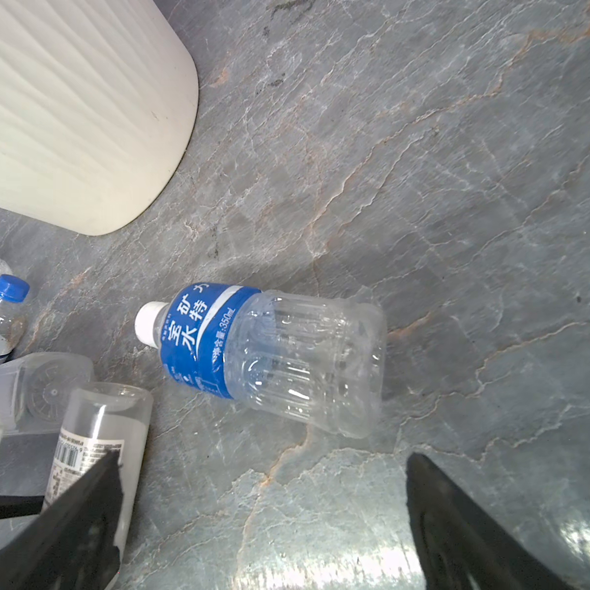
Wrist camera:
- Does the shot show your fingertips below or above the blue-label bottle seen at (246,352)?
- below
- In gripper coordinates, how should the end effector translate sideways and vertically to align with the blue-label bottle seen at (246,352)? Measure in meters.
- left by 0.007 meters / down by 0.021 meters
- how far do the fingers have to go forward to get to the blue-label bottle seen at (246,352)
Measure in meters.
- 0.079 meters
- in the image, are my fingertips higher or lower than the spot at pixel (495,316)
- lower
